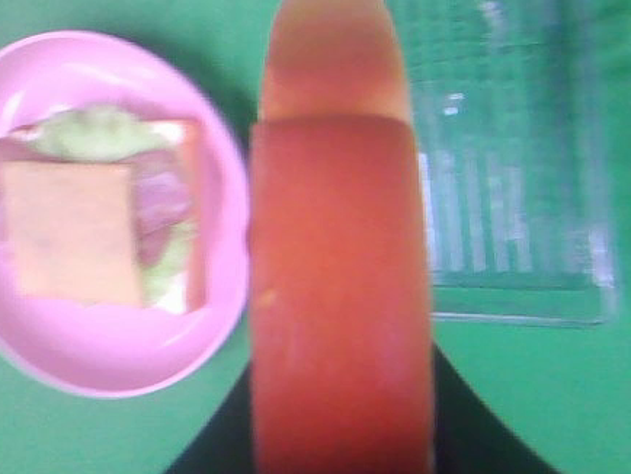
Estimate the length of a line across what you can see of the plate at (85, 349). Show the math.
Actual size ≈ 19.4 cm
Edge pixels: (90, 32), (90, 396)
Size in pixels = 396 - 32 = 364 px
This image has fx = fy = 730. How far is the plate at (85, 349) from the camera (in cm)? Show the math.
Distance from the camera = focal length · actual size / size in pixels = 730 · 19.4 / 364 = 38.9 cm
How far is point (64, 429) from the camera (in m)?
0.452
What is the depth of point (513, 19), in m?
0.342
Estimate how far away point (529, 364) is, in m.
0.355
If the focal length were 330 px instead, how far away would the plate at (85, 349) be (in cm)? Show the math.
Distance from the camera = focal length · actual size / size in pixels = 330 · 19.4 / 364 = 17.6 cm
